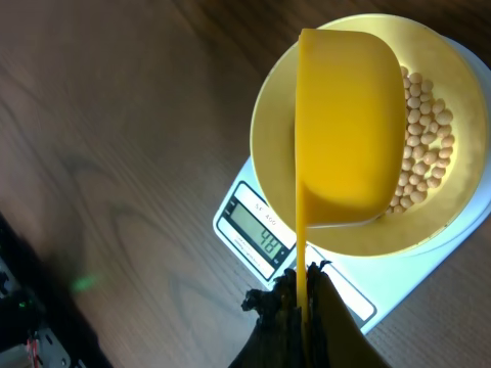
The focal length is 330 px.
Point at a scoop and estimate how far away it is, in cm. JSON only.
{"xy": [343, 129], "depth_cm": 8.9}
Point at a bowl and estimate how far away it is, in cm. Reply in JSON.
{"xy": [470, 112], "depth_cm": 14.7}
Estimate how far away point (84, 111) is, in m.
0.380
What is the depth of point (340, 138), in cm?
8.9
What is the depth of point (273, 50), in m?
0.269
